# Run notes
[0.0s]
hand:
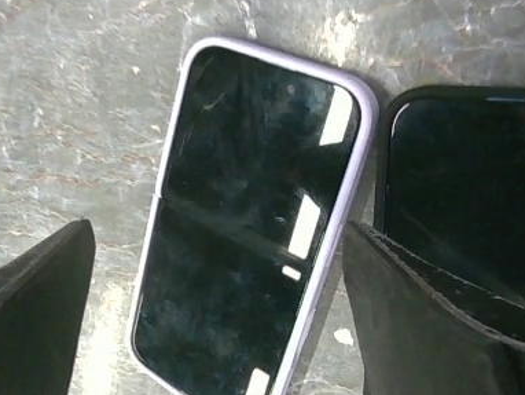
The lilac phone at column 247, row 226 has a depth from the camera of 202 millimeters.
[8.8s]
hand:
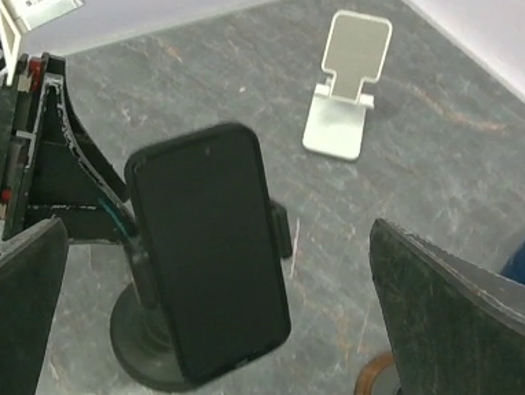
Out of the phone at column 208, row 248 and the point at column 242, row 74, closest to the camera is the phone at column 208, row 248.
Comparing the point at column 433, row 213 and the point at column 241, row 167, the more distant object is the point at column 433, row 213.
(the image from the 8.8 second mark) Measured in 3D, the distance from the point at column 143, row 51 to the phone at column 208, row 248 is 472 millimeters.
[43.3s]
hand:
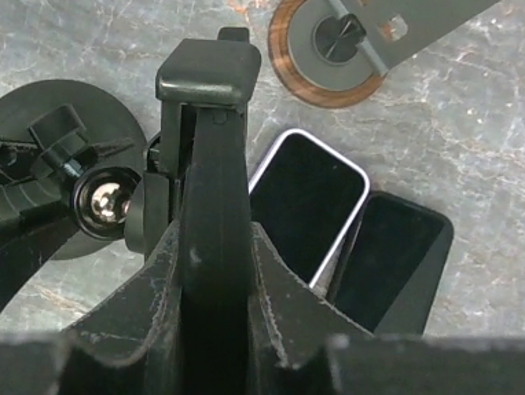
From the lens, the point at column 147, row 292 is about 94 millimeters away.
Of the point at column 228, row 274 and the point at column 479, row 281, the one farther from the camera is the point at column 479, row 281.
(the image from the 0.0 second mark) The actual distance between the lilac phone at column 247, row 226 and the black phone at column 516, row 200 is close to 90 millimeters.
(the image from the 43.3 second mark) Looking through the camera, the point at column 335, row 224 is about 383 millimeters away.
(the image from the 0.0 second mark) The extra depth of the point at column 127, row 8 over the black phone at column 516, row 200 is 58 millimeters.
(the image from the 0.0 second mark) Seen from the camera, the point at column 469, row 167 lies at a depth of 164 millimeters.
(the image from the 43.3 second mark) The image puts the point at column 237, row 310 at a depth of 95 millimeters.
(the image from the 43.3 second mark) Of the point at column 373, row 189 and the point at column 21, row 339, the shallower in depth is the point at column 21, row 339.
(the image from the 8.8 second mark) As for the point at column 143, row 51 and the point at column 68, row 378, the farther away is the point at column 143, row 51.
